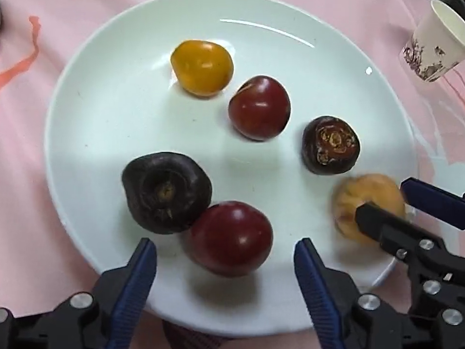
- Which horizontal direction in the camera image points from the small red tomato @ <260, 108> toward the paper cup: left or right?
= right
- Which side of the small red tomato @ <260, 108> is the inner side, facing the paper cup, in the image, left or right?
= right
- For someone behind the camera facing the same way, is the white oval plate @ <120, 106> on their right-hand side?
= no
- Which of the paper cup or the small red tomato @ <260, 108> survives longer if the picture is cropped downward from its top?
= the small red tomato
